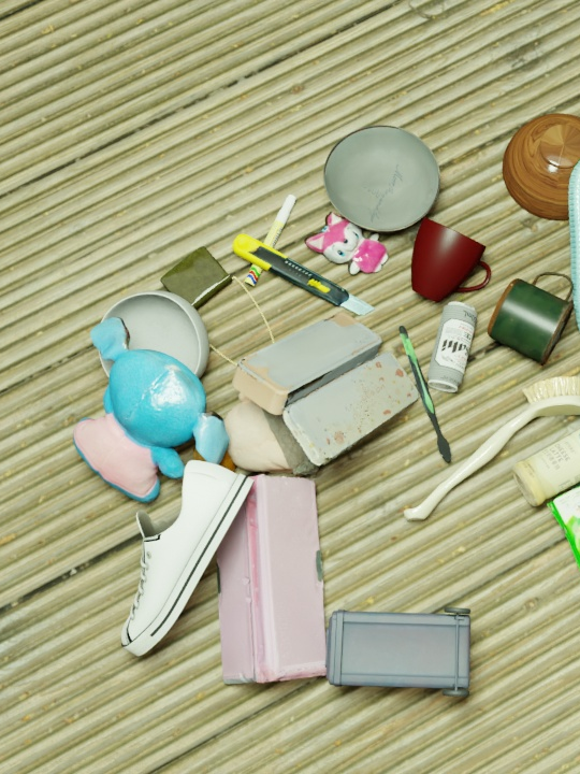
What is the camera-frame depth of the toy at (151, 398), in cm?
115.1
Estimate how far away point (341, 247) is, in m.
1.237
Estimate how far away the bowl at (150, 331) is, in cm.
121.3
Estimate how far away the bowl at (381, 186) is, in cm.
127.1
